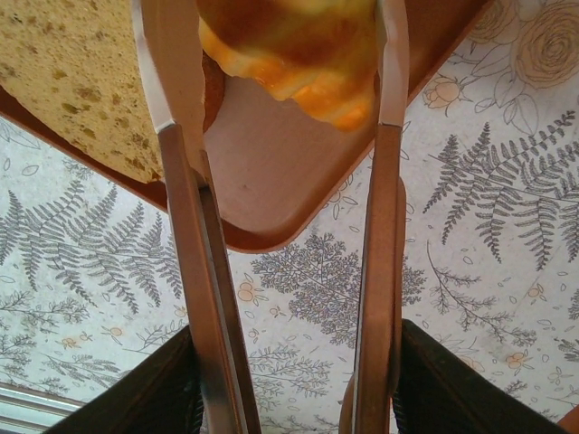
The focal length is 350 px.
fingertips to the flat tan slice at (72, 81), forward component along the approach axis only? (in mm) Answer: 103 millimetres
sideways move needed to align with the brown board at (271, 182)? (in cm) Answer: 1.4 centimetres to the left
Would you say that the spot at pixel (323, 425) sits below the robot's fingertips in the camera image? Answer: Yes
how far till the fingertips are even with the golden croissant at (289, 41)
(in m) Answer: 0.081 metres
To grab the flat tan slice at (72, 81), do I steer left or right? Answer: Left
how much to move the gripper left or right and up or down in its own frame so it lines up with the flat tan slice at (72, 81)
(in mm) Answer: 104 millimetres to the left; 56 millimetres up
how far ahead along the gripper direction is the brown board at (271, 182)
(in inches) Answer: 4.9 inches
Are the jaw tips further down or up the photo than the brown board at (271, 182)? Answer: Down
